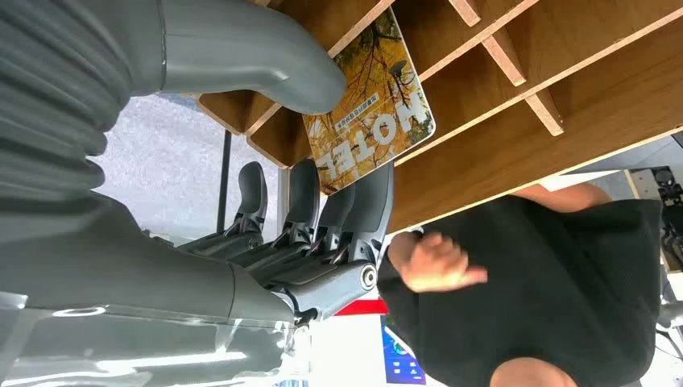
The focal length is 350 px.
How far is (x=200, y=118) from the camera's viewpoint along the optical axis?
159.7 cm

